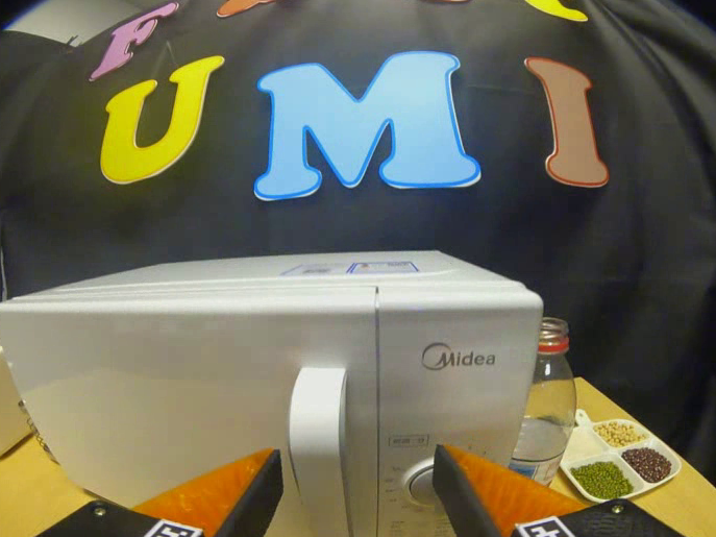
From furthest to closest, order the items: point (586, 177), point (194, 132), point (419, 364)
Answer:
point (194, 132)
point (586, 177)
point (419, 364)

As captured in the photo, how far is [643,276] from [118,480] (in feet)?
2.551

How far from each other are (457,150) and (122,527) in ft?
1.855

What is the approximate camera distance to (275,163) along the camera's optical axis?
1.716ft

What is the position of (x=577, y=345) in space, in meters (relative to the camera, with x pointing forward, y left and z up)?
(0.489, -0.382, -0.138)

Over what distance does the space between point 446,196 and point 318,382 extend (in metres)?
0.431

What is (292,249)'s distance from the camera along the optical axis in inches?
20.91

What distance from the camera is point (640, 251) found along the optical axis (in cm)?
45.6

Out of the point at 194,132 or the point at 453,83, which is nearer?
the point at 453,83

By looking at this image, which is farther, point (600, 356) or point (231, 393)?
point (600, 356)

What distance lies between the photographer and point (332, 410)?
116mm

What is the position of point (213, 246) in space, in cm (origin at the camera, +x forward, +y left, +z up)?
(54.7, 24.6, 5.0)

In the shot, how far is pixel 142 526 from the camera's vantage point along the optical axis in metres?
0.053

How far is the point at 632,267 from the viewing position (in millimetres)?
463

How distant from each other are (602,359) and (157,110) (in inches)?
40.24

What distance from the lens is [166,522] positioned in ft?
0.190

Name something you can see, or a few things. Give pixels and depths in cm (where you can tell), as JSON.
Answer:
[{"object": "door", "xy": [184, 409], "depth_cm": 14.4}, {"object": "microwave", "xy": [269, 398], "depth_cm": 14.0}, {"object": "clear bottle", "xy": [547, 409]}]

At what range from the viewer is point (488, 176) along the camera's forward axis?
0.482 m
